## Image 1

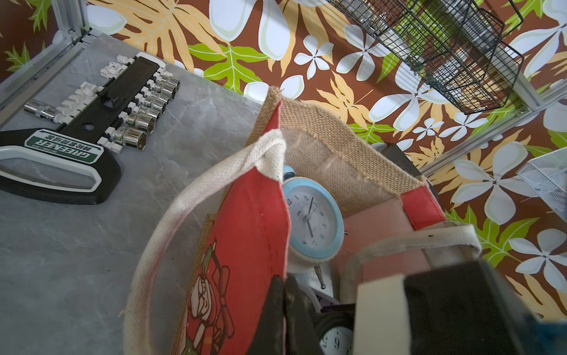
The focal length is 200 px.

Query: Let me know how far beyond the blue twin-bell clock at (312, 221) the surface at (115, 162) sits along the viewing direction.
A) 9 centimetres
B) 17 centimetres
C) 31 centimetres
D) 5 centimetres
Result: A
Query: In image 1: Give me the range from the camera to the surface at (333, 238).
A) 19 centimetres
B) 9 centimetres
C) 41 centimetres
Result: A
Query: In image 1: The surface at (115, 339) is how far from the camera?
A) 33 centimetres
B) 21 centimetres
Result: B
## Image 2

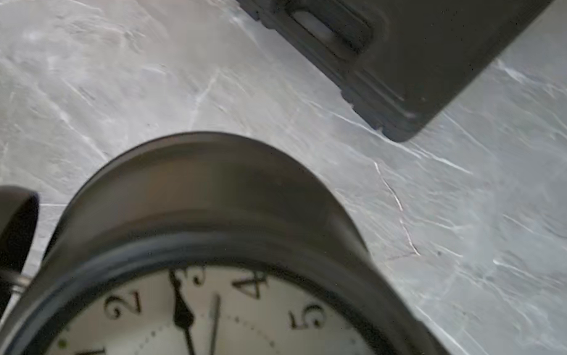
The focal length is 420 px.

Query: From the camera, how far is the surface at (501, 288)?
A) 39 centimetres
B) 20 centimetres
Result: A
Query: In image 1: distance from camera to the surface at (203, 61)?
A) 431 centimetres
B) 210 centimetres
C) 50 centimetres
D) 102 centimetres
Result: C
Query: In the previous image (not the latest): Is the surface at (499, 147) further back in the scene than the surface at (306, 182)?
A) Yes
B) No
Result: A
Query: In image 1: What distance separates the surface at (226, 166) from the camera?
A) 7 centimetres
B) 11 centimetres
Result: B
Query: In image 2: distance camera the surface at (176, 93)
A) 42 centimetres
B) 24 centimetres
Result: A
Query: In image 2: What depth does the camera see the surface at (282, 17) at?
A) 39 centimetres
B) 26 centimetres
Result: A
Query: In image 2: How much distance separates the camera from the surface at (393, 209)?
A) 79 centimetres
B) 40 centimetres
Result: B
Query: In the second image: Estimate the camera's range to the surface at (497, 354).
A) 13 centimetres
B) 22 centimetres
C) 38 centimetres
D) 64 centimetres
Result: C
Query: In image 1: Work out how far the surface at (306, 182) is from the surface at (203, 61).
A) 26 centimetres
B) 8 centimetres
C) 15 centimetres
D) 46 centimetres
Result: D
